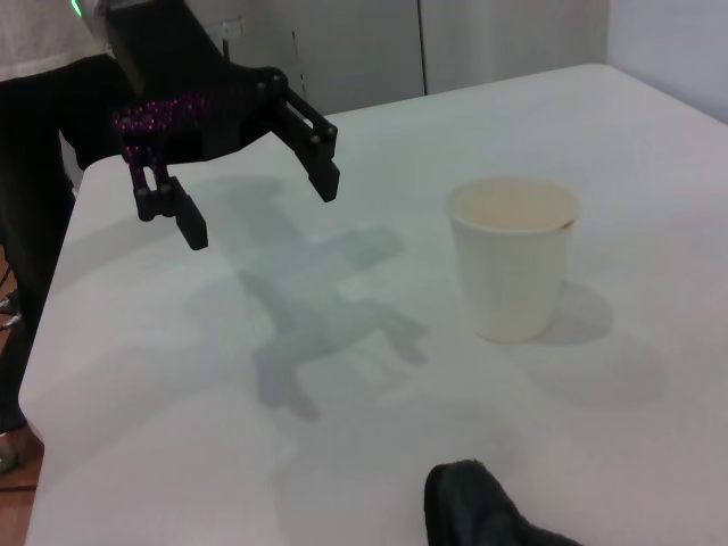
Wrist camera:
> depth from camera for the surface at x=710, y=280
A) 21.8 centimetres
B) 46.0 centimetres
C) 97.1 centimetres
B
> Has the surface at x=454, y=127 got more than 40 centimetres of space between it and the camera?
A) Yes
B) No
A
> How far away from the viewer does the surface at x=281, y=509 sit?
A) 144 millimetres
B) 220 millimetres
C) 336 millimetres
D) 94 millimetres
C
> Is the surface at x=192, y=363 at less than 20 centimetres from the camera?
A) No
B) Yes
A
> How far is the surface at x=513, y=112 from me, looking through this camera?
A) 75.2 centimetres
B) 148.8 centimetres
A
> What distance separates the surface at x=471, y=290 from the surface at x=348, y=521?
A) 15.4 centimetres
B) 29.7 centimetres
A
